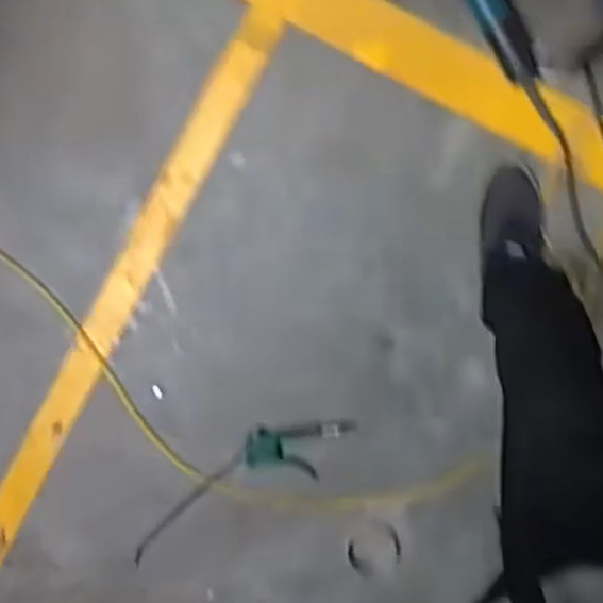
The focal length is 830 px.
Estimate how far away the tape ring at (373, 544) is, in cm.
137.6
